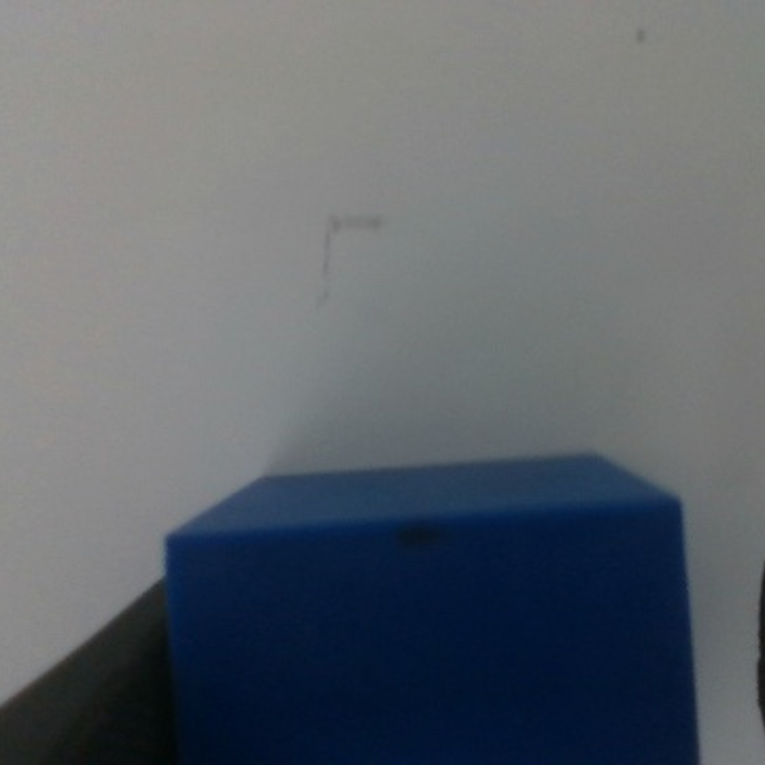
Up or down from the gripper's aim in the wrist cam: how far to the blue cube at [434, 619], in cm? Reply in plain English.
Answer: A correction of 1.5 centimeters up.
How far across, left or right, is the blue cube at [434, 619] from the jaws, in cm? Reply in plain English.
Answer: 0.8 centimeters to the left, roughly.
